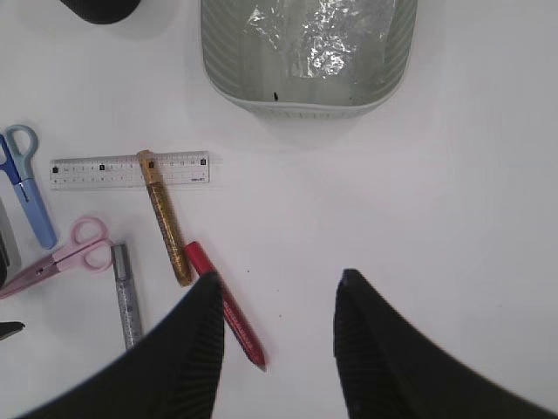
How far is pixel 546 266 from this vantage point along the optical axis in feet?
1.22

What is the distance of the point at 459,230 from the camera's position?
379mm

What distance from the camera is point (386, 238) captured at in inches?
15.12

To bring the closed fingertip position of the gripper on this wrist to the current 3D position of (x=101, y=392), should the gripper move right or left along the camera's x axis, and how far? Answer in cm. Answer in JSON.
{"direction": "left", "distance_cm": 2.6}

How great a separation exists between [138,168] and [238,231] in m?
0.11

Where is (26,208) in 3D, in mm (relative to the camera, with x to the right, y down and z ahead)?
(-243, 14, 412)

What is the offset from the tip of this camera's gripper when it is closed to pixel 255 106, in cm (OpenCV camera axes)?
(-1.8, -9.0, 20.1)

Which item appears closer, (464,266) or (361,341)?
(361,341)

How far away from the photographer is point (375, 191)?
15.23 inches

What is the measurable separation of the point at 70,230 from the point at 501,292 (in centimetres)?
39.8

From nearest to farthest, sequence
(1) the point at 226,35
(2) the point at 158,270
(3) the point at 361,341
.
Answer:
(3) the point at 361,341 → (1) the point at 226,35 → (2) the point at 158,270

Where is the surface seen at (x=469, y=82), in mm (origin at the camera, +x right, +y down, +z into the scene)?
(168, -98, 383)

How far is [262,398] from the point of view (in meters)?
0.39

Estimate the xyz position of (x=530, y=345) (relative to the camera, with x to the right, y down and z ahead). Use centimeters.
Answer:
(21.4, 13.0, 37.0)

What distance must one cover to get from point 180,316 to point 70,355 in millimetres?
386

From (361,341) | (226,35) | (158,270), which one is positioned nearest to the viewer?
(361,341)

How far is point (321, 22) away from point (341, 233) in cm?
19.0

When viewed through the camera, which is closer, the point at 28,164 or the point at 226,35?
the point at 226,35

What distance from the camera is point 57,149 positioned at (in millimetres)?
418

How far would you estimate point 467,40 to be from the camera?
0.39 meters

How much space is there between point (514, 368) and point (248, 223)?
0.26m

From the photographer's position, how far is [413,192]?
38.4 centimetres

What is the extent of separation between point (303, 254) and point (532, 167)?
0.21 meters

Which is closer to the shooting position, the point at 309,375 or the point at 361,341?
the point at 361,341

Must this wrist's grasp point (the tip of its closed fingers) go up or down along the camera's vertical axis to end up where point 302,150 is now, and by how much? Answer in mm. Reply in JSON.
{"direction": "up", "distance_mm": 65}

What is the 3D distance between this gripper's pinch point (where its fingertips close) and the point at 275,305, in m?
0.28

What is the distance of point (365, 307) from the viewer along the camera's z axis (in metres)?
0.09
